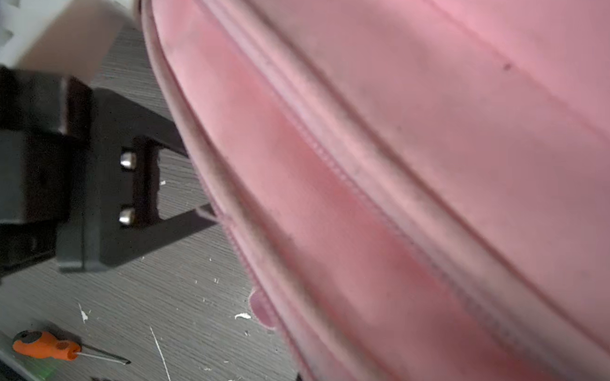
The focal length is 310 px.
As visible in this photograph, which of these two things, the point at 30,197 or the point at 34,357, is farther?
the point at 34,357

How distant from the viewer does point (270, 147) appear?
0.230 ft

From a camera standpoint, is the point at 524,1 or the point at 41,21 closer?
the point at 524,1

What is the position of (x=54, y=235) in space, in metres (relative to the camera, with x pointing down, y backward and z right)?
(0.016, -0.125, -0.094)

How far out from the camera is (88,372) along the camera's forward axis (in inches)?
14.07

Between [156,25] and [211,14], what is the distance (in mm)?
26

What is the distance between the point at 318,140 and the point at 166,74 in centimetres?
5.3

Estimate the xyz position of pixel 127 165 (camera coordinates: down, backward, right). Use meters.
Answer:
(-0.009, -0.130, -0.070)

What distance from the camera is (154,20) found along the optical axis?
9.7 cm

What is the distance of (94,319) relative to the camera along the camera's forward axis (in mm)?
349

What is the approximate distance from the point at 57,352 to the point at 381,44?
0.443m

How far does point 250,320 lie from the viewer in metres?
0.266

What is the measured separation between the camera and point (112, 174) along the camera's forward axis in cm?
12.6

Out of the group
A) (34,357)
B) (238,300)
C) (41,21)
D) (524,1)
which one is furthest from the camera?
(34,357)

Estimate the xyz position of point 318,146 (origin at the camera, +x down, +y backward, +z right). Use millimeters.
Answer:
(-9, -65, 3)

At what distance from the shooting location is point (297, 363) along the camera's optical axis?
0.078 meters

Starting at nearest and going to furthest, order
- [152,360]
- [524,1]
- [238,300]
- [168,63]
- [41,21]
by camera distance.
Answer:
[524,1] < [168,63] < [41,21] < [238,300] < [152,360]

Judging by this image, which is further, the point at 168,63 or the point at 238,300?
the point at 238,300

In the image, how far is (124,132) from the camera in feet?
0.420

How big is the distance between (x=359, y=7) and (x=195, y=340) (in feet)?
0.984

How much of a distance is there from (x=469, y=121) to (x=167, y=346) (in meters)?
0.334

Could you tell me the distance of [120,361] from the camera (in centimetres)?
33.3

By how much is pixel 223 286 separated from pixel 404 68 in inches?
10.01
